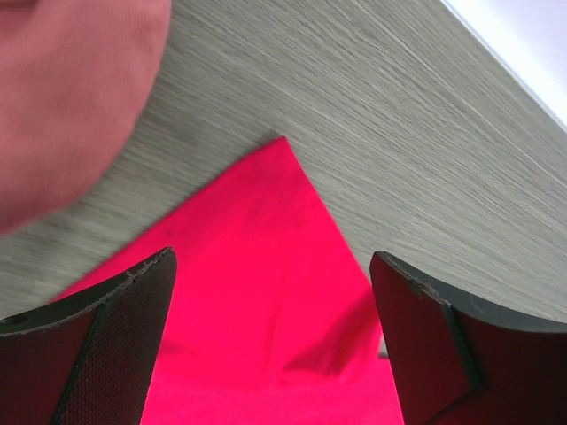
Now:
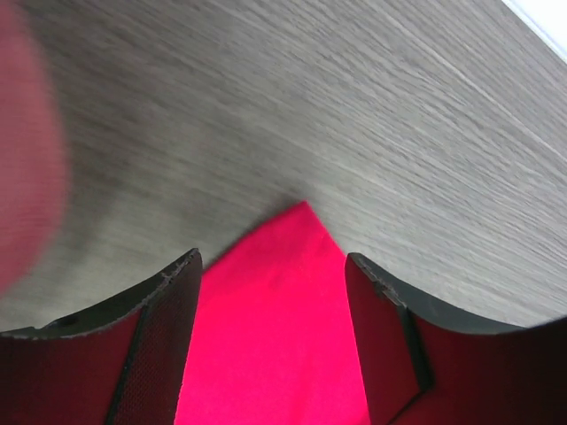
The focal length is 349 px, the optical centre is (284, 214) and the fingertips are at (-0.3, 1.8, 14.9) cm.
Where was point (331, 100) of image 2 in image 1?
[308, 58]
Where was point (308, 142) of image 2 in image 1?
[291, 90]
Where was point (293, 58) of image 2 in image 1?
[279, 22]
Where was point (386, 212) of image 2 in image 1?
[352, 152]
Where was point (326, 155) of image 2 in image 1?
[304, 101]
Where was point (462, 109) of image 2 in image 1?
[407, 73]
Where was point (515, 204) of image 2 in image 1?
[451, 154]
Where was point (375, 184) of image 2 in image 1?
[342, 128]
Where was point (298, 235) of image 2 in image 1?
[278, 167]
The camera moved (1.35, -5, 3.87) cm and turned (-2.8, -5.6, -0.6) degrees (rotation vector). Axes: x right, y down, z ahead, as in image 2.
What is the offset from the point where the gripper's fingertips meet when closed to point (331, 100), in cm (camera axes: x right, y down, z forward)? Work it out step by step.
In image 1: (308, 58)
Lens distortion: small
Corrected for the turn = (308, 58) rotated by (2.8, 5.6, 0.6) degrees = (345, 35)
Disparity in y = 35 − 100 = -65 px
Pixels from centre = 35 − 214 = -179 px
Depth = (focal length × move down − pixels from centre × move ahead) / disparity = (349 × (-5) − (-179) × 3.87) / (-65) = (-1745 − (-692.73)) / (-65) = -1052.27 / (-65) = 16.2 cm
Right of the camera = (x − centre x) × depth / focal length = (331 − 284) × 16.2 / 349 = 2.2 cm
Down from the camera = (y − centre y) × depth / focal length = (100 − 214) × 16.2 / 349 = -5.3 cm
From the fingertips = (right, down, depth) − fingertips = (2.2, -5.3, 16.2) − (-0.3, 1.8, 14.9) = (2.5, -7.1, 1.3) cm
Would closing now pinch that exact spot? no
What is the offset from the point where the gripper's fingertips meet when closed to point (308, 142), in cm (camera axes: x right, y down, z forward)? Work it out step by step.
In image 1: (291, 90)
Lens distortion: small
Corrected for the turn = (291, 90) rotated by (2.8, 5.6, 0.6) degrees = (327, 70)
Disparity in y = 70 − 142 = -72 px
Pixels from centre = 70 − 214 = -144 px
Depth = (focal length × move down − pixels from centre × move ahead) / disparity = (349 × (-5) − (-144) × 3.87) / (-72) = (-1745 − (-557.28)) / (-72) = -1187.72 / (-72) = 16.5 cm
Right of the camera = (x − centre x) × depth / focal length = (308 − 284) × 16.5 / 349 = 1.1 cm
Down from the camera = (y − centre y) × depth / focal length = (142 − 214) × 16.5 / 349 = -3.4 cm
From the fingertips = (right, down, depth) − fingertips = (1.1, -3.4, 16.5) − (-0.3, 1.8, 14.9) = (1.4, -5.2, 1.6) cm
Would closing now pinch that exact spot? no
